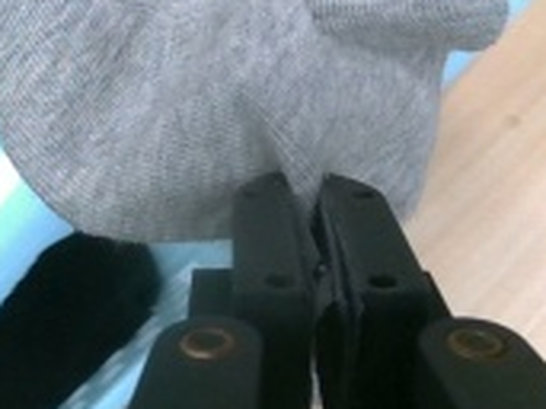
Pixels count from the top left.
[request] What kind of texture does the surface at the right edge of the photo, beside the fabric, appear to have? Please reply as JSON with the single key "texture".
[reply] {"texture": "wood grain"}
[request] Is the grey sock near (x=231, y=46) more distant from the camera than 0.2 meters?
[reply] No.
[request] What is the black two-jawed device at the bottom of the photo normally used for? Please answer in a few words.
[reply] Gripping and picking up objects
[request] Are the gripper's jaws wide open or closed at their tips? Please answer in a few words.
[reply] Closed or nearly closed
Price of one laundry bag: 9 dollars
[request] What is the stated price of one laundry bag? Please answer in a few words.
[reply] 9 dollars
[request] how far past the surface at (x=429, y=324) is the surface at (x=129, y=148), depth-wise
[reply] by 0.036 meters
